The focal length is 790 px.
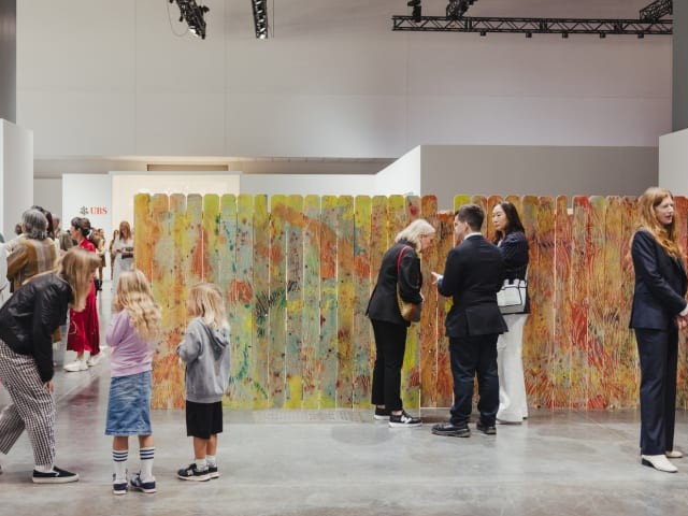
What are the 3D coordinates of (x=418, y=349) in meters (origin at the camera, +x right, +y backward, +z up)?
(0.57, -6.00, -0.70)

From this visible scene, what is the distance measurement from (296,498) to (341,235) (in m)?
2.47

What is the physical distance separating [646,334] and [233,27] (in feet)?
50.8

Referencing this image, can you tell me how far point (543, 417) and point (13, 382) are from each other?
3669 millimetres

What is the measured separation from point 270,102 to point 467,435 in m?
14.1

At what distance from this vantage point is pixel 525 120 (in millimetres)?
18544

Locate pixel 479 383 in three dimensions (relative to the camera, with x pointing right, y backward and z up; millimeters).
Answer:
(918, -5313, -845)

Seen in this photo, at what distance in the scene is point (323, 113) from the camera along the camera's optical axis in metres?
18.3

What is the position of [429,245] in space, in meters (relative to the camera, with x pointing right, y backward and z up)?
(0.65, -5.98, 0.09)

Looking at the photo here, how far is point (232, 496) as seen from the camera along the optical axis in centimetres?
401

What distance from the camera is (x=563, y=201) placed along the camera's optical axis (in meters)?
6.08

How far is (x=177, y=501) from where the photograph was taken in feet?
12.9

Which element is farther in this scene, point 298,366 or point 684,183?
point 684,183

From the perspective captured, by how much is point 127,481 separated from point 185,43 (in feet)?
50.9

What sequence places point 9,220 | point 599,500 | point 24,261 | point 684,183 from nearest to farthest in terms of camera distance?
point 599,500 < point 24,261 < point 9,220 < point 684,183

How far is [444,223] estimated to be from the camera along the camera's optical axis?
6051 millimetres

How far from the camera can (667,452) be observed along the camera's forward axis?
477cm

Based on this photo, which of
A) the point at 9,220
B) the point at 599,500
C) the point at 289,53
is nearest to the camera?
the point at 599,500

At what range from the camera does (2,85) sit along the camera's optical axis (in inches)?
386

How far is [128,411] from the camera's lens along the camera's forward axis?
13.1 feet

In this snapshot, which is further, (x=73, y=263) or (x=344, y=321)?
(x=344, y=321)

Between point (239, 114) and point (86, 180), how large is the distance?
439cm

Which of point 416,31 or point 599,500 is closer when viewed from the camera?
point 599,500
